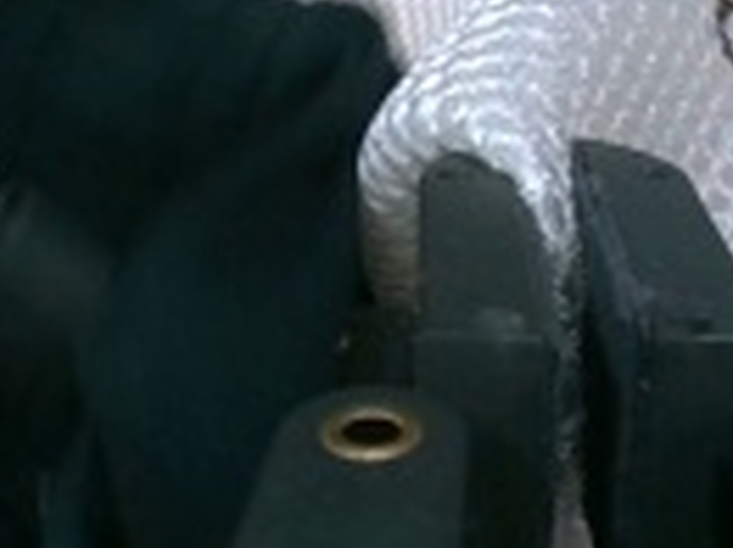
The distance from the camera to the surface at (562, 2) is 14.0 cm.
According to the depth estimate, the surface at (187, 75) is 15.9 cm from the camera.
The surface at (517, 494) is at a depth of 8.2 cm.
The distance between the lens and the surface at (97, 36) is 16.0 cm.
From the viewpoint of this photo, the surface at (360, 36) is 15.8 cm away.
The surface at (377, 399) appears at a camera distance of 7.7 cm.
